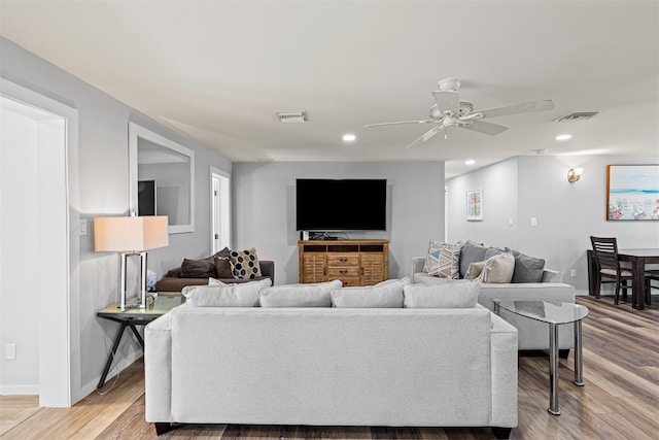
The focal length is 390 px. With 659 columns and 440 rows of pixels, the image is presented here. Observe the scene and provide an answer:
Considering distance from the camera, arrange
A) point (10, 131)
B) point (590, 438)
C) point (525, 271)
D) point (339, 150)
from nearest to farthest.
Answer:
point (590, 438) < point (10, 131) < point (525, 271) < point (339, 150)

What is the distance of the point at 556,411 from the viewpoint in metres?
2.46

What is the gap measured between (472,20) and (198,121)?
280 centimetres

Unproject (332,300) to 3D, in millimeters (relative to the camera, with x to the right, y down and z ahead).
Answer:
(16, 504, 2434)

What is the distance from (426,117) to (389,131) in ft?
2.03

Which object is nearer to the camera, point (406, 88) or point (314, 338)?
point (314, 338)

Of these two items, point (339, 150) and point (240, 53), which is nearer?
point (240, 53)

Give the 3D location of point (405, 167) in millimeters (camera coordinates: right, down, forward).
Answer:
(1312, -911, 6730)

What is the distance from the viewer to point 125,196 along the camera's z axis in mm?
3297

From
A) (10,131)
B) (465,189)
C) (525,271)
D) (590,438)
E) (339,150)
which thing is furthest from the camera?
(465,189)

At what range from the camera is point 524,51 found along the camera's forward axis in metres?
2.32

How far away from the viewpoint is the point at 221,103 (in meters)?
3.31

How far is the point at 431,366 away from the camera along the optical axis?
7.29ft

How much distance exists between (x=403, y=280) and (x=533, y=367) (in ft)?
5.44

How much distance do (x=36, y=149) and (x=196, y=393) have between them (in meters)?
1.97

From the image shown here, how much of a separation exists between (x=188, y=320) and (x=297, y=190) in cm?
440

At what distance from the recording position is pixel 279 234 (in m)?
6.75

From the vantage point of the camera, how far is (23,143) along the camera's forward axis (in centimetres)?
273

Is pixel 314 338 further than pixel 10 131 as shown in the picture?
No

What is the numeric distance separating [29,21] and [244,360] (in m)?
2.11

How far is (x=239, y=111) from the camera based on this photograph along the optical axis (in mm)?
3570

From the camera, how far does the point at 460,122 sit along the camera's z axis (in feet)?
10.0

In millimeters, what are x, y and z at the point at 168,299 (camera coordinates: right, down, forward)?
(-1337, 658, 3221)
